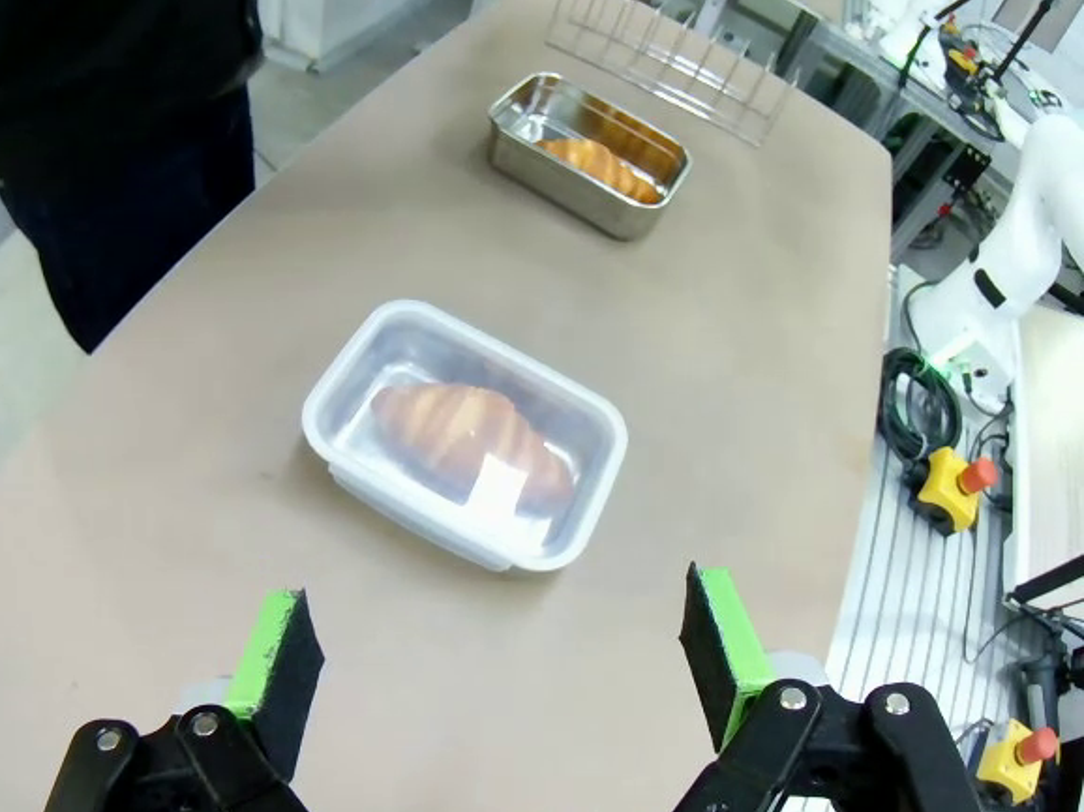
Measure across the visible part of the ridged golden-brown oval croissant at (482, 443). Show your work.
True span ~ 13.1 cm
Edges: (379, 424), (562, 459)
Span in pixels = sqrt((562 - 379)**2 + (459 - 424)**2) = 186 px
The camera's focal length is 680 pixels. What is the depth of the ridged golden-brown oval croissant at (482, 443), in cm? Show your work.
Depth = focal length * true span / span in pixels = 680 * 13.1 / 186 = 47.9 cm
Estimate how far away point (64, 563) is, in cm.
37.7
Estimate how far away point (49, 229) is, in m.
0.514
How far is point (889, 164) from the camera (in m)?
0.849
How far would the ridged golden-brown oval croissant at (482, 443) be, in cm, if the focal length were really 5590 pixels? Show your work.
Depth = focal length * true span / span in pixels = 5590 * 13.1 / 186 = 393.7 cm
